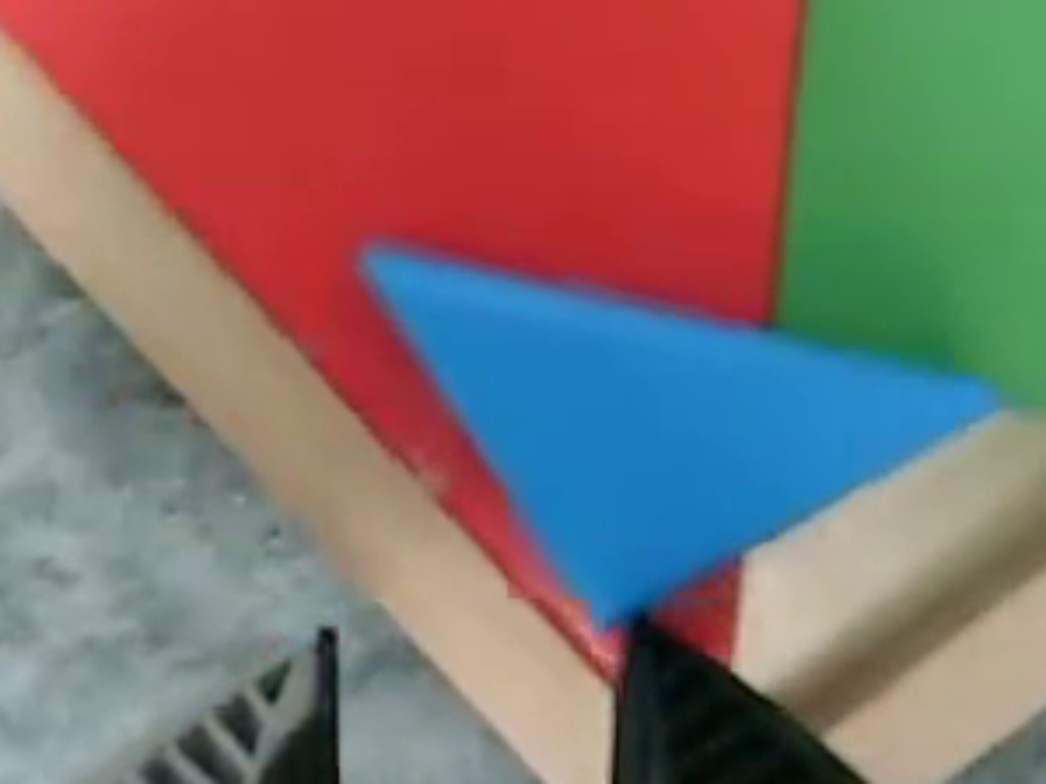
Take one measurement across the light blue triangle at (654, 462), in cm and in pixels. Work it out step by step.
Physical size ~ 2.5 cm
Edge pixels: (619, 622), (687, 317)
Apparent size = sqrt((687 - 619)**2 + (622 - 317)**2) = 312 px
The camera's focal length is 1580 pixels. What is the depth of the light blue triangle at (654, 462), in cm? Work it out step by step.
Distance = focal length * physical size / apparent size = 1580 * 2.5 / 312 = 12.7 cm
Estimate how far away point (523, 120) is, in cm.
11.4
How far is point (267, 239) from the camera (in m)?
0.118
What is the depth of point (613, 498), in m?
0.120
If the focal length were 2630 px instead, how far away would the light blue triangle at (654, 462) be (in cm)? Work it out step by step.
Distance = focal length * physical size / apparent size = 2630 * 2.5 / 312 = 21.1 cm
